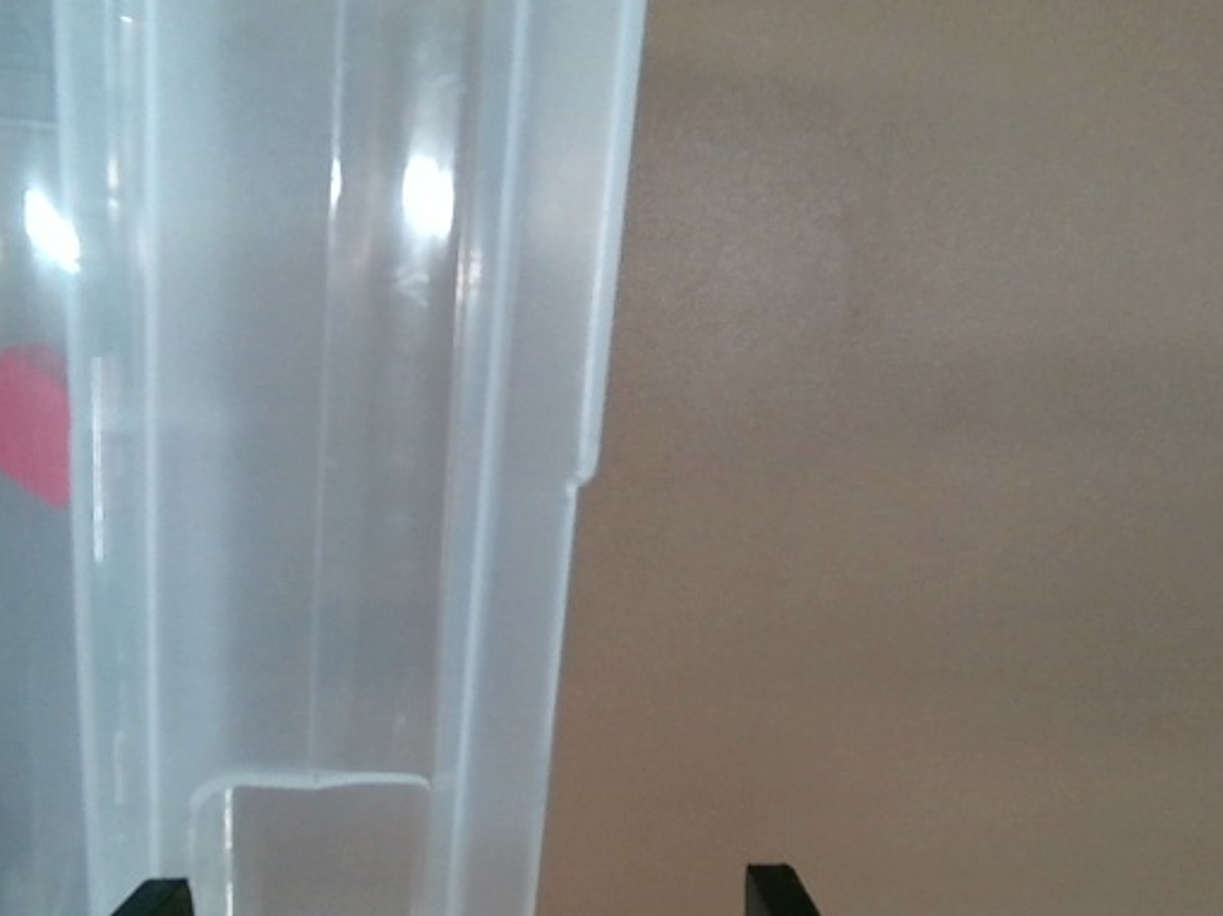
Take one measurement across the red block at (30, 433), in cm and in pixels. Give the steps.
True span ≈ 3.5 cm
Edge pixels: (5, 473), (64, 379)
Span in the image = sqrt((64 - 5)^2 + (473 - 379)^2) = 111 px
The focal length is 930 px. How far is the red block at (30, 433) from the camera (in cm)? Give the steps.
Depth = focal length * true span / span in the image = 930 * 3.5 / 111 = 29.3 cm
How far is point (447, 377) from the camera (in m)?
0.297
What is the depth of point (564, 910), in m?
0.356
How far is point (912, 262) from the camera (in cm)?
30.6
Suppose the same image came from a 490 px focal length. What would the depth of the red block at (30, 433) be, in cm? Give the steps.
Depth = focal length * true span / span in the image = 490 * 3.5 / 111 = 15.5 cm
